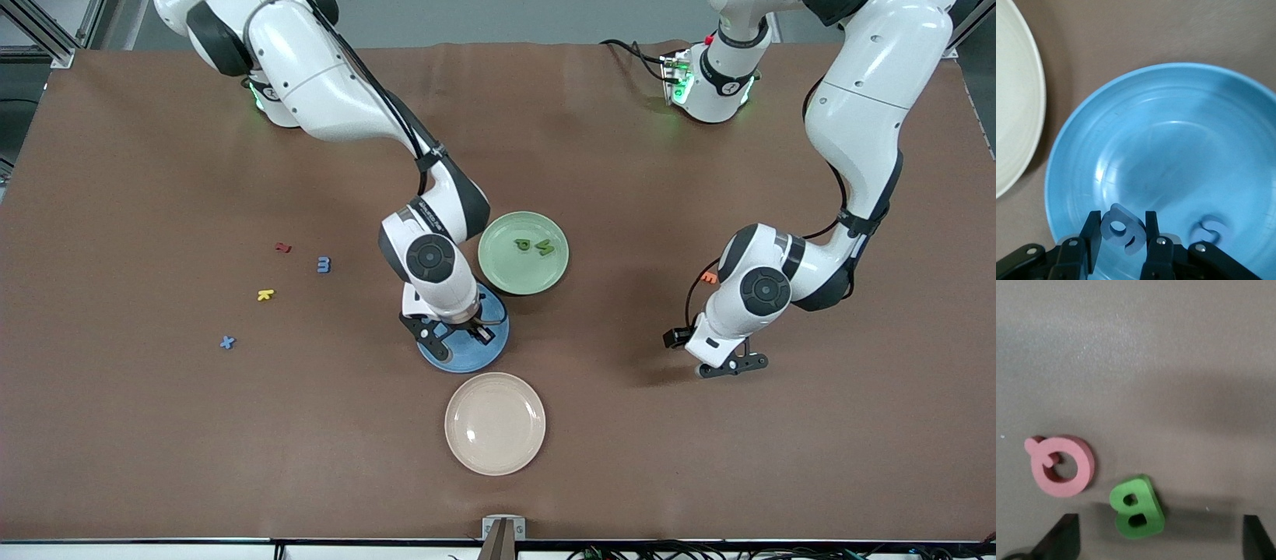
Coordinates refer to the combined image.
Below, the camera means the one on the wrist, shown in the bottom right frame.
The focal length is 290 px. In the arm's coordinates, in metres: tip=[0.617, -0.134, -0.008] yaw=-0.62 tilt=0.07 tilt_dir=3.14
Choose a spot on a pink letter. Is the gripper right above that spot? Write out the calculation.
Pink letter: pixel (1061, 464)
Spot straight below the gripper: (1160, 532)
Offset right in the picture ≈ -0.053 m
Offset up in the picture ≈ 0.040 m
Picture right, in the arm's axes = (cos(yaw), sin(yaw)) = (cos(-0.62), sin(-0.62)) = (0.814, -0.581)
Picture up, in the arm's axes = (-sin(yaw), cos(yaw)) = (0.581, 0.814)
Move = offset right × picture right + offset up × picture up = -0.053 × (0.814, -0.581) + 0.040 × (0.581, 0.814) = (-0.020, 0.063) m
New position = tip + move = (0.617, -0.134) + (-0.020, 0.063) = (0.597, -0.071) m
Length of the move = √((-0.020)² + 0.063²) = 0.066 m
Lined up (within 0.02 m)? 0.066 ≥ 0.02, so no
